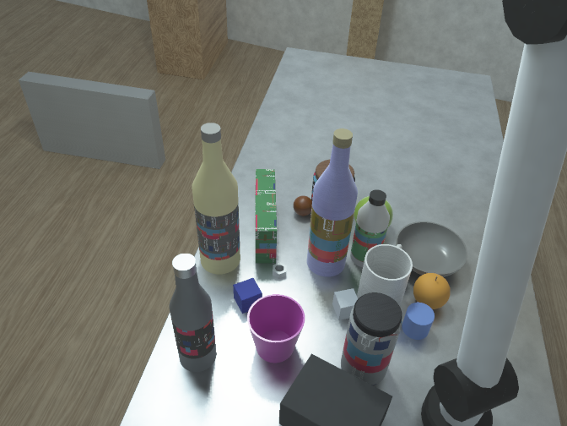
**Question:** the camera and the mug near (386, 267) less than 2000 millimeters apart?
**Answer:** yes

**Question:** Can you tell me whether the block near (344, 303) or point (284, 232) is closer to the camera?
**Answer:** the block near (344, 303)

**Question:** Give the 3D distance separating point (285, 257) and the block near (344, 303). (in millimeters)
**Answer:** around 173 millimeters

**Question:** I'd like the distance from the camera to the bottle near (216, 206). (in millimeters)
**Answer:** around 854 millimeters

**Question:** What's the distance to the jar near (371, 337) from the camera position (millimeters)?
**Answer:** around 720 millimeters

